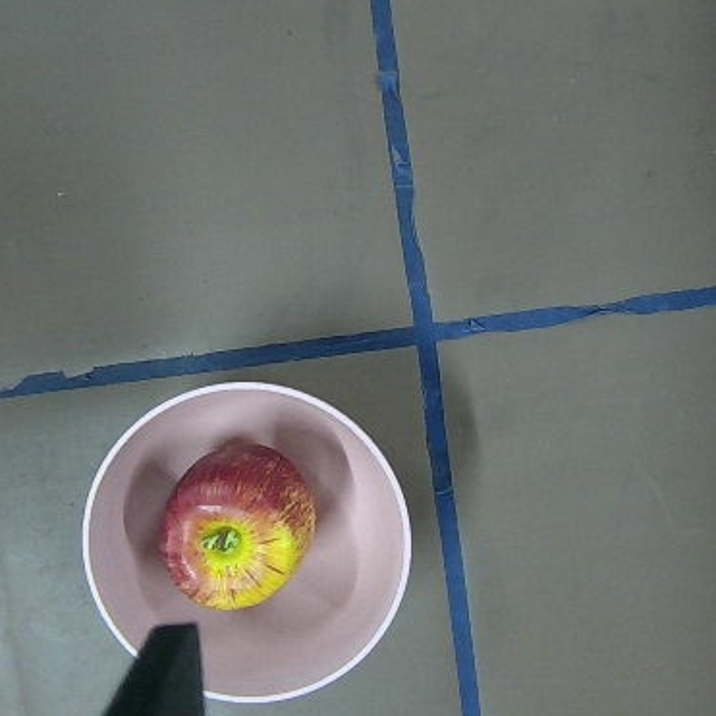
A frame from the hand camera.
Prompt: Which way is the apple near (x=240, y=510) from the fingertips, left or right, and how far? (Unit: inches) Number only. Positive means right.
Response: -3.4

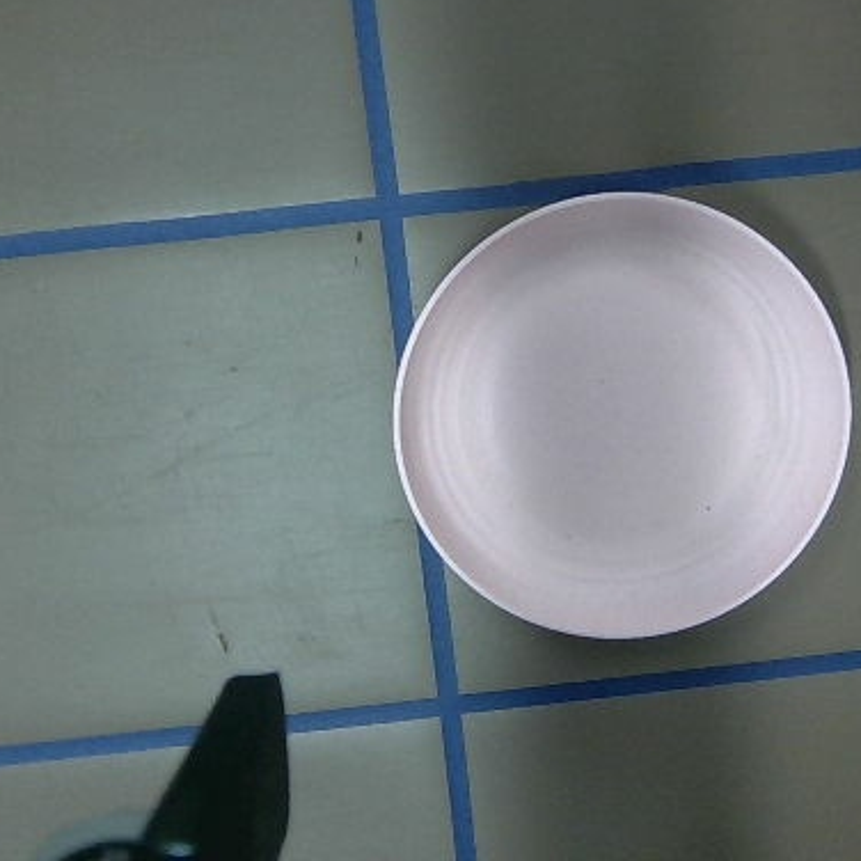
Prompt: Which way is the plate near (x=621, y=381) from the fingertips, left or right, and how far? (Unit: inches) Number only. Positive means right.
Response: +1.3

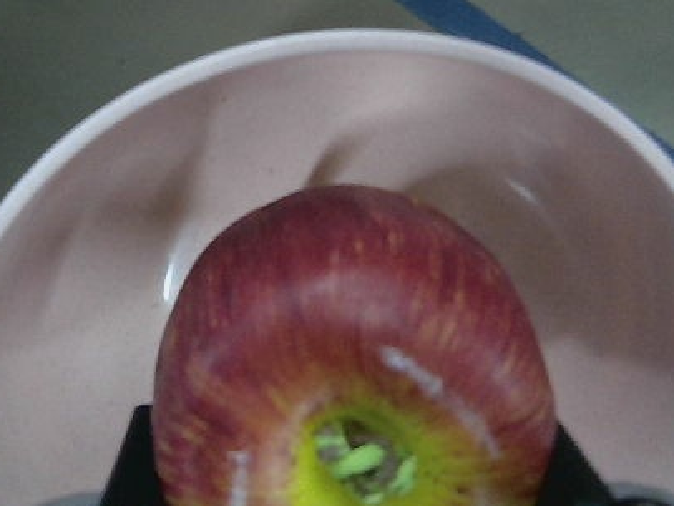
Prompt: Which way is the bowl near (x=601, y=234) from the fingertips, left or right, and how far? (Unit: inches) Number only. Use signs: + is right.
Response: +2.5

